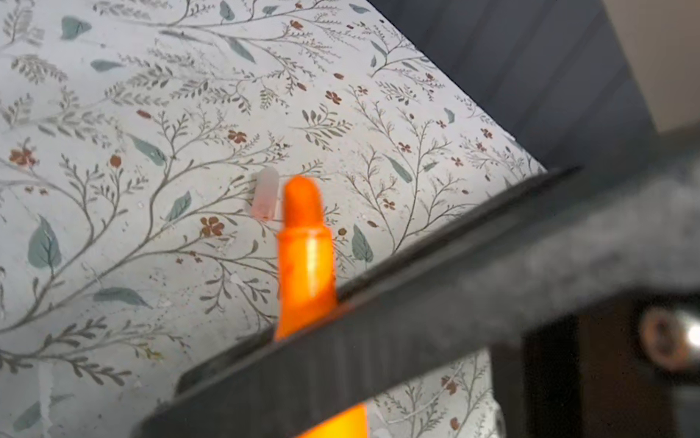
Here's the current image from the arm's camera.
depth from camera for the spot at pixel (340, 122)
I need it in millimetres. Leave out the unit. 453
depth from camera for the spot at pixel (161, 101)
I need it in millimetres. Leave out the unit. 367
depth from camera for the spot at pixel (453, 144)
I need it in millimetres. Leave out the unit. 522
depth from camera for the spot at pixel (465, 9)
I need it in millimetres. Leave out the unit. 662
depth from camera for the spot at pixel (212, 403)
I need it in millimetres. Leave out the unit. 56
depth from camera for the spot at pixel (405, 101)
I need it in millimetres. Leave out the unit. 536
